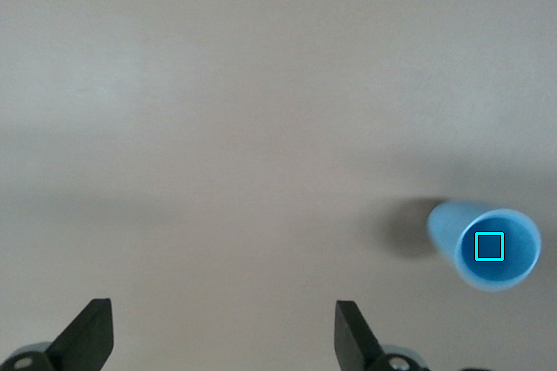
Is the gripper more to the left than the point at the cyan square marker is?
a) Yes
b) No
a) Yes
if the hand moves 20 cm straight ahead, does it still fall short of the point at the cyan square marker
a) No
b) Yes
b) Yes
